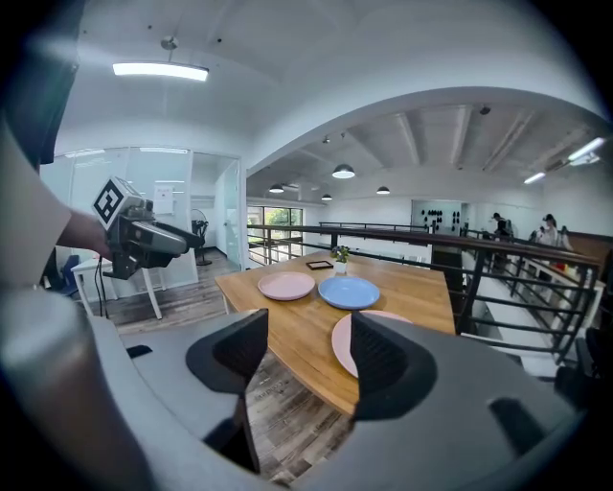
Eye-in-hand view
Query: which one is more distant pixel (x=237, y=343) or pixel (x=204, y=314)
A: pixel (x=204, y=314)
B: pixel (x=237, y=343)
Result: A
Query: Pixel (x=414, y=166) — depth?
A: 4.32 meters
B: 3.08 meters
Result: A
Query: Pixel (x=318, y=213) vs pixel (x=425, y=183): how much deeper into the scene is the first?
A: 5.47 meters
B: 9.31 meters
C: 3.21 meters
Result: C
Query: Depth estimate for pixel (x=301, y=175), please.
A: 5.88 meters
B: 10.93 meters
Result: A
